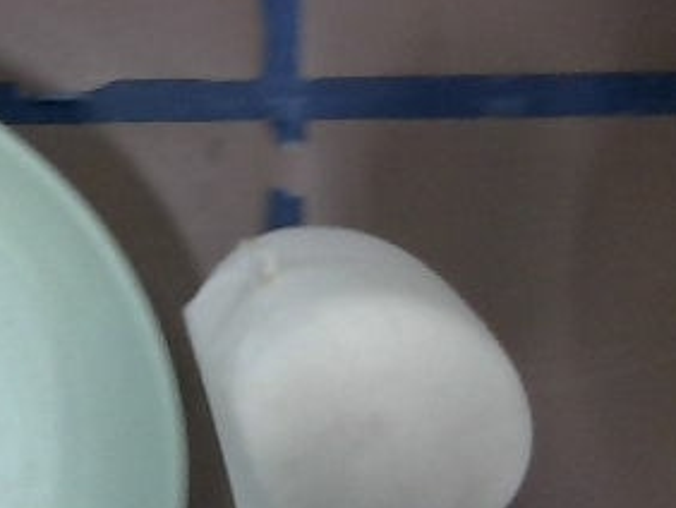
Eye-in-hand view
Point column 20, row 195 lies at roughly 0.247 m from the camera.
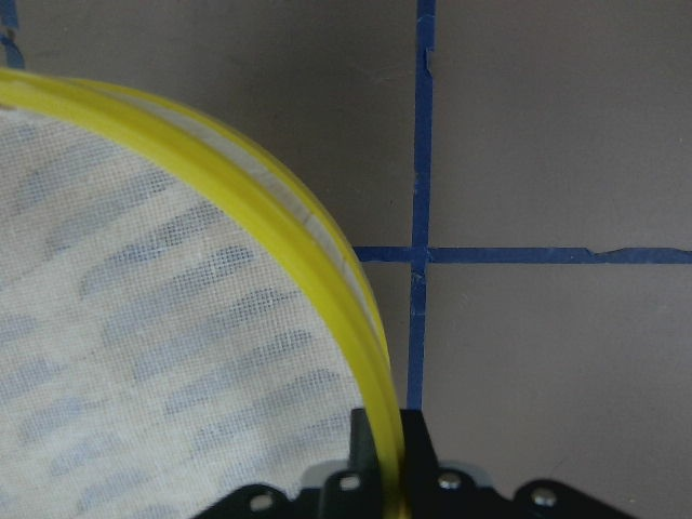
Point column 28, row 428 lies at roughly 0.158 m from the camera.
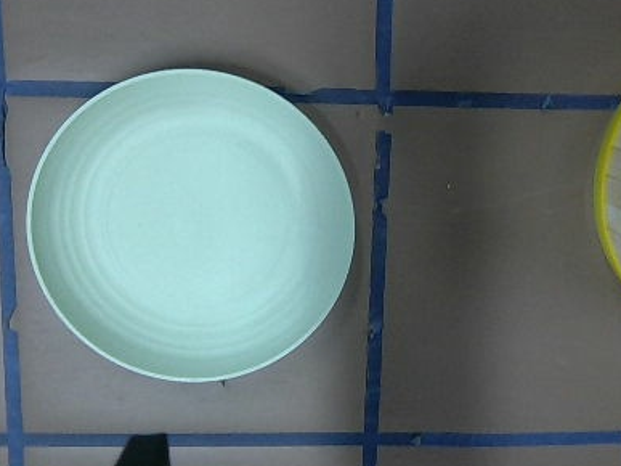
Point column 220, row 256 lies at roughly 0.494 m from the camera.
